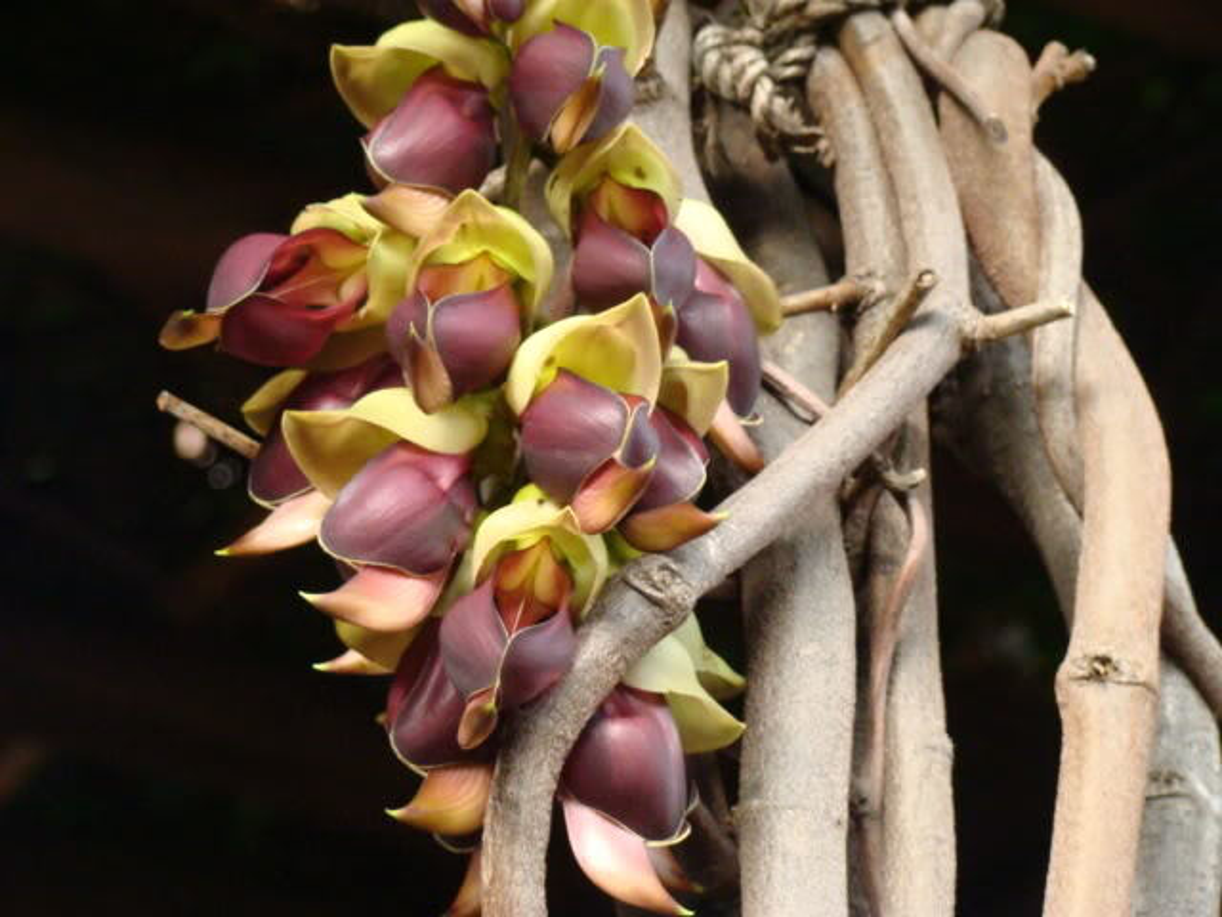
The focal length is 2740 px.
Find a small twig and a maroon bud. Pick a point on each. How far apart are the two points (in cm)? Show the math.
Small twig: at (892, 325), depth ≈ 72.6 cm
Maroon bud: at (589, 449), depth ≈ 61.6 cm
Gap across the image ≈ 8.6 cm
Depth gap = 72.6 - 61.6 = 11.0 cm
Distance = √(gap across the image² + depth gap²) = √(8.6² + 11.0²) = 14.0 cm
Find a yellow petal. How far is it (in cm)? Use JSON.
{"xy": [375, 432], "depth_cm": 65.1}
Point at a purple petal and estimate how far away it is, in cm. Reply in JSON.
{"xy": [401, 511], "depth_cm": 62.6}
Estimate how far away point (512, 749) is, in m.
0.61
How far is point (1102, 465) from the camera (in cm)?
74.4
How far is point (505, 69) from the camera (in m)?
0.69
